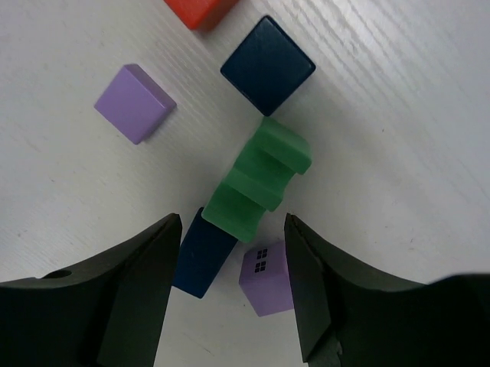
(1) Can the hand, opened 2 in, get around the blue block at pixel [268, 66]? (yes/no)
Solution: Yes.
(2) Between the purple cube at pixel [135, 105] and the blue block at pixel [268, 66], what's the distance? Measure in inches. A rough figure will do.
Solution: 3
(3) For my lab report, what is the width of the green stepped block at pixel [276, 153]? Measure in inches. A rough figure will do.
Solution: 1
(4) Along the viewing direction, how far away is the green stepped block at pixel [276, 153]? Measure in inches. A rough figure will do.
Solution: 6
